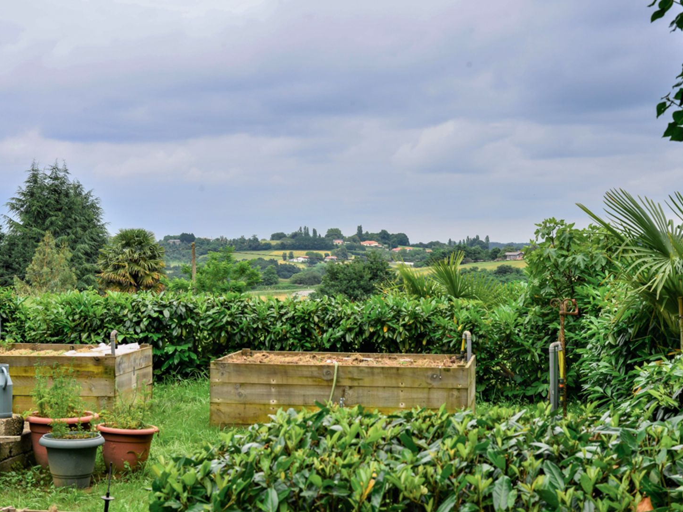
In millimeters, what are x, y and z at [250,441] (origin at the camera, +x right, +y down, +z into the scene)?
(-343, 704, 2475)

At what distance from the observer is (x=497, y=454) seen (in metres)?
2.13

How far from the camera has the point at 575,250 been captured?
23.1 ft

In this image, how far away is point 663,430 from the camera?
2.24 meters

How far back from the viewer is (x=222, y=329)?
831cm

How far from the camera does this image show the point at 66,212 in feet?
173

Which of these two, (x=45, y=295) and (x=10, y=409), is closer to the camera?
(x=10, y=409)

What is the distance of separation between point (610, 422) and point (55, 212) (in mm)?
54462

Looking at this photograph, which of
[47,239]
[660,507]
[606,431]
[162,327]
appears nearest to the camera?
[660,507]

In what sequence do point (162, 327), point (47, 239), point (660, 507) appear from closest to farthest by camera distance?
point (660, 507), point (162, 327), point (47, 239)

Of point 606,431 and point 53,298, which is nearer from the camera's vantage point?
point 606,431

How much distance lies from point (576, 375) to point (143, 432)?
15.4 feet

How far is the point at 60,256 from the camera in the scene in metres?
44.8

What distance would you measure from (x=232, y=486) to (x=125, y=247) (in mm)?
33440

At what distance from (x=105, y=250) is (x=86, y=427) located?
36135mm

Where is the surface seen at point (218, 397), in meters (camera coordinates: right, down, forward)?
(-1.17, 1.35, 6.26)

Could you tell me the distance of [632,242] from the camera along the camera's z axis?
5494 mm

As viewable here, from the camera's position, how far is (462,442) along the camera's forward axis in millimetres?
2232

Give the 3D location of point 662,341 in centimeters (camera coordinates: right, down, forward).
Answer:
(282, 75, 552)

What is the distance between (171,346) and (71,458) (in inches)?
143

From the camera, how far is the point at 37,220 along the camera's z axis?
52126mm

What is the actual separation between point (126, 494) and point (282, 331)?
3643 millimetres

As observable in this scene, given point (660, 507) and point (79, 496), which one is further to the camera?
point (79, 496)
